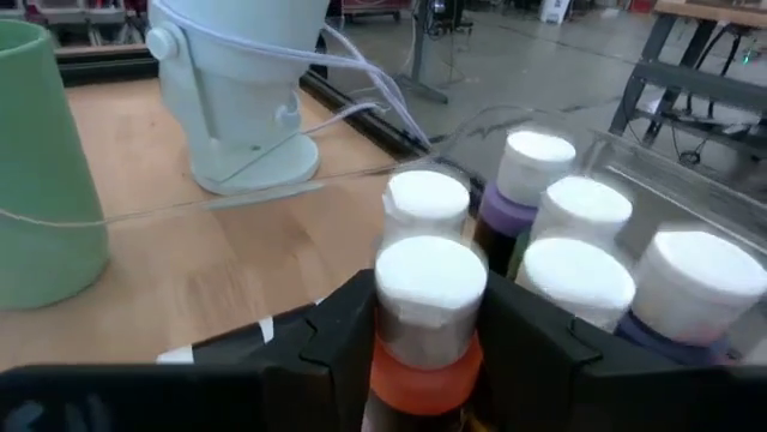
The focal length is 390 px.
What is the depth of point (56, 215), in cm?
18.3
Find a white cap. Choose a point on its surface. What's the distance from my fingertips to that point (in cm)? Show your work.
Where the fingertips would meet: pixel (423, 285), depth ≈ 10.9 cm
White cap: pixel (539, 155), depth ≈ 14.4 cm
Forward = object depth - fingertip depth = 14.4 - 10.9 = 3.5 cm
Right of the fingertips ≈ 4.7 cm
Down from the fingertips ≈ -4.2 cm
Total distance = √(forward² + right² + down²) = √(3.5² + 4.7² + (-4.2)²) = 7.2 cm
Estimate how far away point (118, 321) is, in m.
0.192
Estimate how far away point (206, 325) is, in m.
0.194
